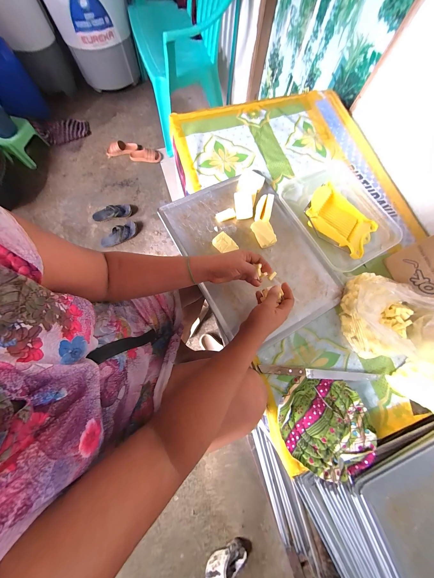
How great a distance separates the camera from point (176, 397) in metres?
0.307

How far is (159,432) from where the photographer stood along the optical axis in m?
0.268

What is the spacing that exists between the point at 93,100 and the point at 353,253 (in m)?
2.707

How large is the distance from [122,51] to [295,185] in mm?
2247

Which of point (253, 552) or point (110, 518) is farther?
point (253, 552)

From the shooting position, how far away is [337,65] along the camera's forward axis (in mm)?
700

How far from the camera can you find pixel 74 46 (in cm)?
158.3

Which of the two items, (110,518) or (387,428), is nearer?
(110,518)

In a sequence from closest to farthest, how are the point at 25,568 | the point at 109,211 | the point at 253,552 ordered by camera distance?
the point at 25,568, the point at 253,552, the point at 109,211

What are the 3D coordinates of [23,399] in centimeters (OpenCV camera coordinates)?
(-19.0, 10.9, 18.4)

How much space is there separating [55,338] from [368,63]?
3.694ft

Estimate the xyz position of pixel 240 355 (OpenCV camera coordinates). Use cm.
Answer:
(4.0, 11.3, 31.7)

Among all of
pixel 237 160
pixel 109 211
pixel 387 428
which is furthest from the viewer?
pixel 109 211

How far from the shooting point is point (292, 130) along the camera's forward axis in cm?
61.3

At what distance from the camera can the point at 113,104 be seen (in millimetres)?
1867

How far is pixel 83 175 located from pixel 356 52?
188.2 centimetres

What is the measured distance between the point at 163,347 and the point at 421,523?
0.583m

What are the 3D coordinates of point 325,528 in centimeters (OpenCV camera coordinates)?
(26.1, 57.7, 45.1)

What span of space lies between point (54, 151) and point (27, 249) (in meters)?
2.122

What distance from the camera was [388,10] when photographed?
0.530 meters

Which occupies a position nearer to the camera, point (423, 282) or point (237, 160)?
point (423, 282)

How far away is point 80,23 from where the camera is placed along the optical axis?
1.475m

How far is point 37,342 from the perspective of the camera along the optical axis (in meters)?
0.202
